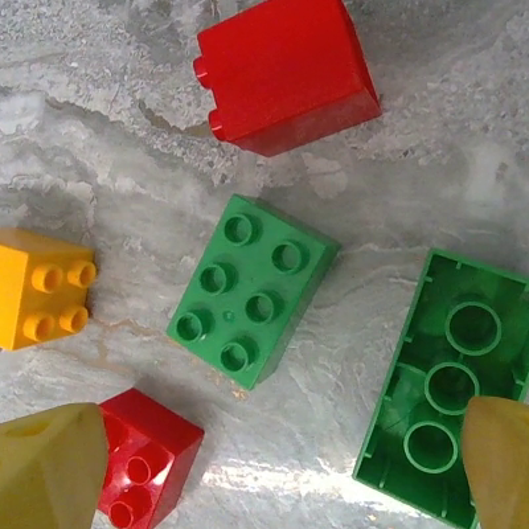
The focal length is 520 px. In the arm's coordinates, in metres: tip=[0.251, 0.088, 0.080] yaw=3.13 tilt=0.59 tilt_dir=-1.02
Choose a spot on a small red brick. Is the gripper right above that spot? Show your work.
Small red brick: pixel (148, 458)
Where the gripper would land: (358, 356)
Offset right in the image ≈ -0.060 m
Offset up in the image ≈ -0.030 m
Image right, in the arm's axes = (cos(yaw), sin(yaw)) = (cos(3.13), sin(3.13)) = (-1.000, 0.012)
Image up, in the arm's axes = (-sin(yaw), cos(yaw)) = (-0.012, -1.000)
Move = offset right × image right + offset up × image up = -0.060 × (-1.000, 0.012) + (-0.030) × (-0.012, -1.000) = (0.060, 0.029) m
New position = tip + move = (0.251, 0.088) + (0.060, 0.029) = (0.311, 0.117) m
Distance to move = √(0.060² + 0.029²) = 0.067 m
Lined up (within 0.02 m)? 0.067 ≥ 0.02, so no
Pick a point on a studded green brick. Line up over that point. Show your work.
Studded green brick: pixel (253, 290)
Where the gripper would land: (358, 356)
Offset right in the image ≈ -0.025 m
Offset up in the image ≈ 0.021 m
Image right, in the arm's axes = (cos(yaw), sin(yaw)) = (cos(3.13), sin(3.13)) = (-1.000, 0.012)
Image up, in the arm's axes = (-sin(yaw), cos(yaw)) = (-0.012, -1.000)
Move = offset right × image right + offset up × image up = -0.025 × (-1.000, 0.012) + 0.021 × (-0.012, -1.000) = (0.025, -0.021) m
New position = tip + move = (0.251, 0.088) + (0.025, -0.021) = (0.276, 0.067) m
Distance to move = √(0.025² + (-0.021)²) = 0.033 m
Lined up already (within 0.02 m)? 0.033 ≥ 0.02, so no
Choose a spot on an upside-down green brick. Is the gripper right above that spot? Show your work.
Upside-down green brick: pixel (456, 390)
Where the gripper would land: (358, 356)
Offset right in the image ≈ 0.029 m
Offset up in the image ≈ -0.005 m
Image right, in the arm's axes = (cos(yaw), sin(yaw)) = (cos(3.13), sin(3.13)) = (-1.000, 0.012)
Image up, in the arm's axes = (-sin(yaw), cos(yaw)) = (-0.012, -1.000)
Move = offset right × image right + offset up × image up = 0.029 × (-1.000, 0.012) + (-0.005) × (-0.012, -1.000) = (-0.029, 0.005) m
New position = tip + move = (0.251, 0.088) + (-0.029, 0.005) = (0.222, 0.093) m
Distance to move = √((-0.029)² + 0.005²) = 0.029 m
Lined up (within 0.02 m)? 0.029 ≥ 0.02, so no
